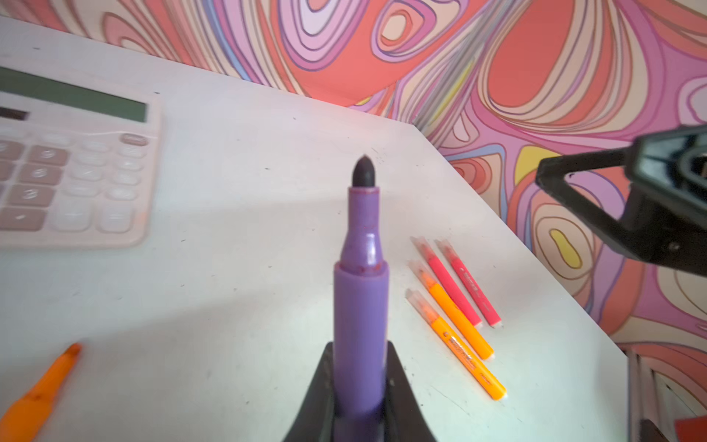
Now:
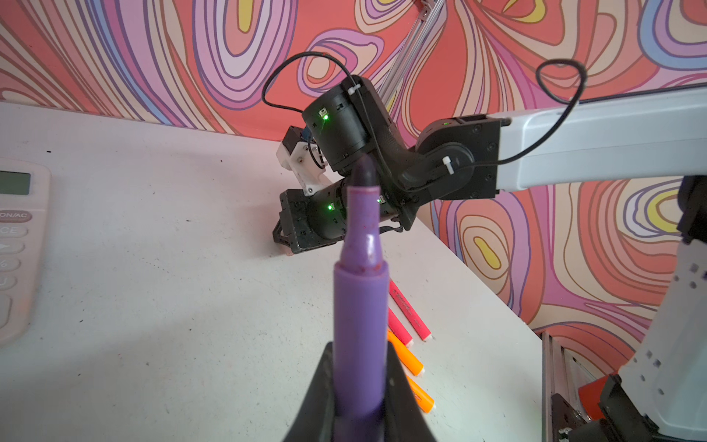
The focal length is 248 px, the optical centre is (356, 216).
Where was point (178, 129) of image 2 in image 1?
[256, 85]
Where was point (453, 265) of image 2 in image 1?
[523, 256]
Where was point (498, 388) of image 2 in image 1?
[575, 395]
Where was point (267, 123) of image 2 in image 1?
[335, 87]
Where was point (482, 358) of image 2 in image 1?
[557, 360]
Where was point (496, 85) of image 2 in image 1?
[610, 43]
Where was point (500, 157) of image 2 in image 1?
moved
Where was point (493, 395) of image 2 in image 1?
[569, 400]
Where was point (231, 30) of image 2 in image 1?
out of view
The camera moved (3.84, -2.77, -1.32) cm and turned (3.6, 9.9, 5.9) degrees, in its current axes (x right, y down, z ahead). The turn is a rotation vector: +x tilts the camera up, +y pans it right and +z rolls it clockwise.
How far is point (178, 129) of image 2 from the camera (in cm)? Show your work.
In image 1: (256, 85)
Lens distortion: small, but non-square pixels can throw off triangulation
Depth by eye: about 43.3 cm
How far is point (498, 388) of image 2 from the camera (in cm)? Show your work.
In image 1: (575, 395)
Lens distortion: small, but non-square pixels can throw off triangulation
Depth by eye: about 37.9 cm
